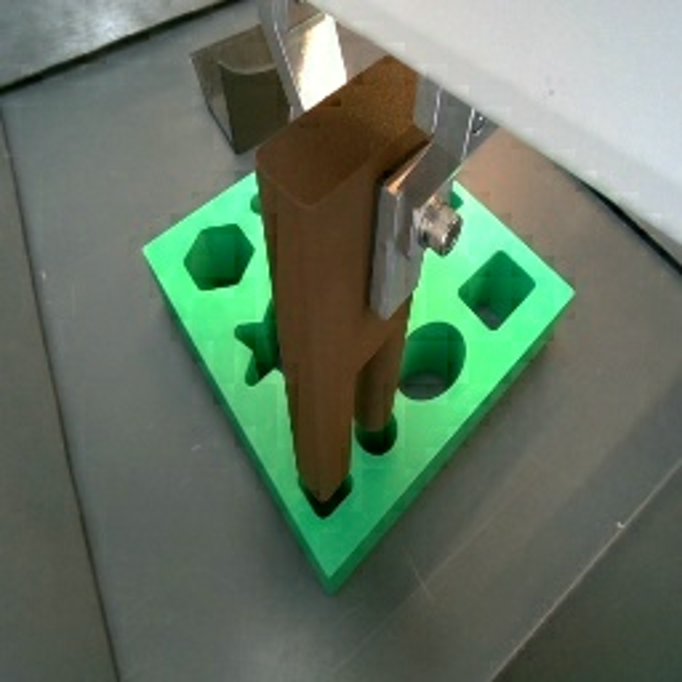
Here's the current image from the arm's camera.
Is point <302, 406> or is point <57, 222> the farther one from the camera?

point <57, 222>

Is point <499, 470> or is point <182, 97> the farther one from the camera?

point <182, 97>

Is point <179, 177> or is point <286, 211> the farther one from the camera?

point <179, 177>

Please estimate how far point <51, 155> lies from point <499, 470>.

49.4 centimetres

How far is point <51, 155> from me, looking through this camera?

44.1 centimetres

